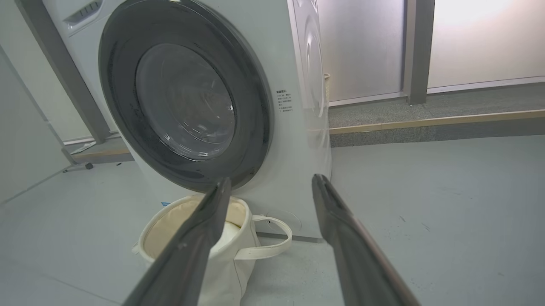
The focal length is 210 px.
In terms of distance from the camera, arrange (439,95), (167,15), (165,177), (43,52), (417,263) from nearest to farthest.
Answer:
(167,15), (417,263), (165,177), (439,95), (43,52)

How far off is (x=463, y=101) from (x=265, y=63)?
122.5 centimetres

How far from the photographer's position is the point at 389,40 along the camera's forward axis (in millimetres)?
1179

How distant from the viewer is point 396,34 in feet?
3.796

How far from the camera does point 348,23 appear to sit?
46.59 inches

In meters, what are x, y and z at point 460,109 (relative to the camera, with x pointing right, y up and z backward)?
(0.946, 0.217, -1.001)

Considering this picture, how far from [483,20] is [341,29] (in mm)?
720

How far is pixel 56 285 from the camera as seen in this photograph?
73.3 cm

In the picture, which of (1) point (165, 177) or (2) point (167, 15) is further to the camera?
(1) point (165, 177)

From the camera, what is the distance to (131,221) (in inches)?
39.70

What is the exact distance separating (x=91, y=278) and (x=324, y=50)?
1.575 m

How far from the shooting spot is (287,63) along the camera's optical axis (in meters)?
0.413

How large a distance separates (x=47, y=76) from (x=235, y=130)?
7.530ft

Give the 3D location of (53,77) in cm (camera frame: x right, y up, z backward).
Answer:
(-186.9, 65.9, -170.4)

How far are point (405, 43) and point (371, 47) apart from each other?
0.184 meters

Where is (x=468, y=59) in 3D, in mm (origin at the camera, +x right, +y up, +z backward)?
(1102, 526, -1106)

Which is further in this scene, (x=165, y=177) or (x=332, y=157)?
(x=332, y=157)

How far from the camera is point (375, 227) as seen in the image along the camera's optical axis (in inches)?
26.67

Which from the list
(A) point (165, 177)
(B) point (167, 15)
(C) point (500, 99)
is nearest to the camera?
(B) point (167, 15)

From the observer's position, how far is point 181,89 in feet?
1.900

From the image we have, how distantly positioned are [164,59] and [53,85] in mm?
2084

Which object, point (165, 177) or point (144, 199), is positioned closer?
point (165, 177)

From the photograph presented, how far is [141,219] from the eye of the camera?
3.290 feet
